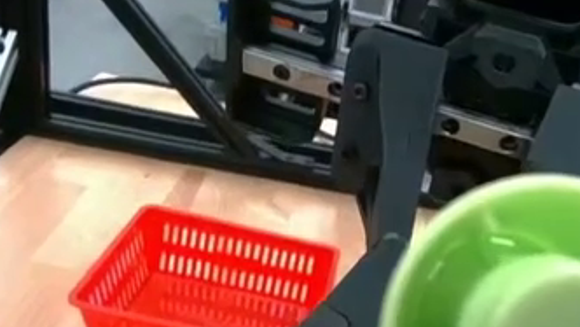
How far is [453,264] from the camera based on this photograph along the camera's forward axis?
0.186 ft

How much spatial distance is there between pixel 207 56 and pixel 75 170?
2.525 meters

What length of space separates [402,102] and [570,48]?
2.45 inches

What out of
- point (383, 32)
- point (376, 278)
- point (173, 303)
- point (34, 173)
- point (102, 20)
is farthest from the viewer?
point (102, 20)

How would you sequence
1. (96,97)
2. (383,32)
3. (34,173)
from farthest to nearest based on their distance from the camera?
(96,97)
(34,173)
(383,32)

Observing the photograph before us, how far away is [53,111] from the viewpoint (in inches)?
25.19

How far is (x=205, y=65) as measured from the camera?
2939 millimetres

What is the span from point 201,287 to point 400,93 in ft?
1.080

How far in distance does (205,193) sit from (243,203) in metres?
0.039

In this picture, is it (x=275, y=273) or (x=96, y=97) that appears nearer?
(x=275, y=273)

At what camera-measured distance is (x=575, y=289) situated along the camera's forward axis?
44 mm

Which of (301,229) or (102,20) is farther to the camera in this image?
(102,20)

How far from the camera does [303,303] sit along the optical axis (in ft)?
1.458

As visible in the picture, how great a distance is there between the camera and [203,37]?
10.928ft

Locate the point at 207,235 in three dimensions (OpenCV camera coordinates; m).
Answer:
(-0.061, 0.054, 0.447)

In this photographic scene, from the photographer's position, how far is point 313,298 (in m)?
0.429

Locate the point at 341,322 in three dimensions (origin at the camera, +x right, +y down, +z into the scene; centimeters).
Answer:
(0.6, 1.9, 6.9)

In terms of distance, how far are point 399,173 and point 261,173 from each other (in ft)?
1.547

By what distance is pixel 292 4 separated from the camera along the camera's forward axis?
0.179 meters

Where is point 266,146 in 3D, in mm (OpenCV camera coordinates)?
(-23, -19, 625)

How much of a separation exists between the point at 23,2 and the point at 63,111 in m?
0.131

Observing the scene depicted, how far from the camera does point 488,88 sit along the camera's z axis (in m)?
0.177

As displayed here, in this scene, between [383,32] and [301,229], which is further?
[301,229]
